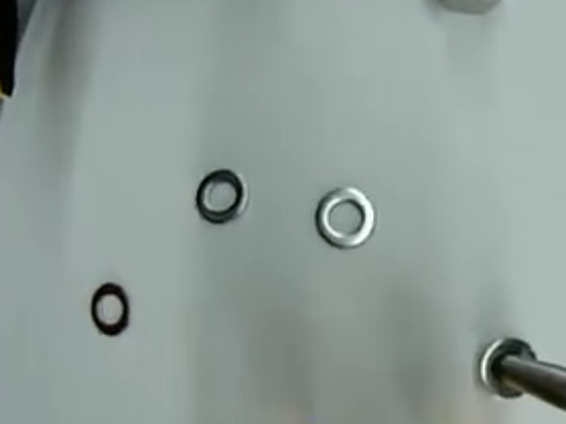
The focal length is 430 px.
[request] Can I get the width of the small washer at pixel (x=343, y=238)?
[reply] 1.8 cm
